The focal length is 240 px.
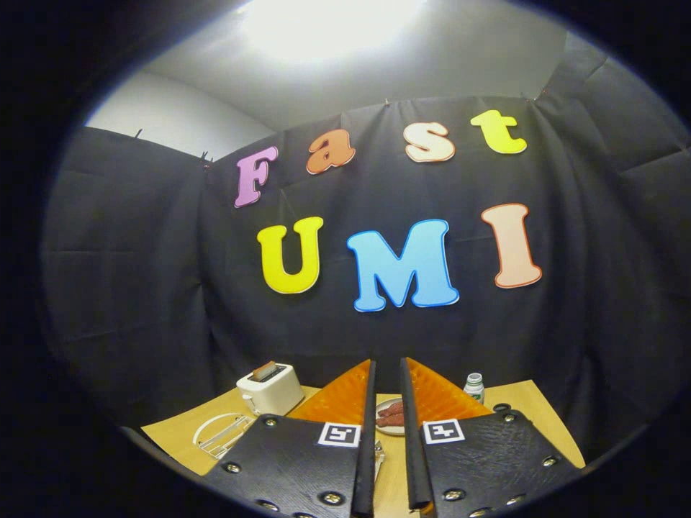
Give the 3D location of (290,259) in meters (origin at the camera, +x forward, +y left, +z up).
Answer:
(0.895, 0.214, 0.000)

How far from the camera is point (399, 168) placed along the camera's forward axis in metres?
0.790

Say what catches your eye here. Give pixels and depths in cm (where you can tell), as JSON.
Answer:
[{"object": "wooden table", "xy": [539, 417], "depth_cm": 28.7}, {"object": "white plate", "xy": [391, 419]}, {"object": "white toaster", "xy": [271, 388], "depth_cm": 57.5}, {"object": "white wire dish rack", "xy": [222, 434]}]

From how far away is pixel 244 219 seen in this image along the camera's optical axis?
1019mm

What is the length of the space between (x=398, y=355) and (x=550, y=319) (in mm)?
540

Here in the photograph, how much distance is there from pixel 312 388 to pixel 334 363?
0.174m

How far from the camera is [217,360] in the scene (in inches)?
39.40

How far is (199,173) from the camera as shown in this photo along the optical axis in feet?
3.745

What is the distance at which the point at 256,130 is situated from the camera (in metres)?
1.949

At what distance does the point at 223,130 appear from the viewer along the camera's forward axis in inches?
62.12

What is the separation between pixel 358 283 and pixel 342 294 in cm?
7.4

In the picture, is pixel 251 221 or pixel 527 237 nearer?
pixel 527 237

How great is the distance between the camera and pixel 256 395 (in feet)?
1.747

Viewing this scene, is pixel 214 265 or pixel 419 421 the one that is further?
pixel 214 265

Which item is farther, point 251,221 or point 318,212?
point 251,221

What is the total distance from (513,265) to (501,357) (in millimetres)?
353

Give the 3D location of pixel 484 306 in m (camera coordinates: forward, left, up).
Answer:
(0.625, -0.424, -0.170)

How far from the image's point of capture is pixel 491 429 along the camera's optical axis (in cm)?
4.8
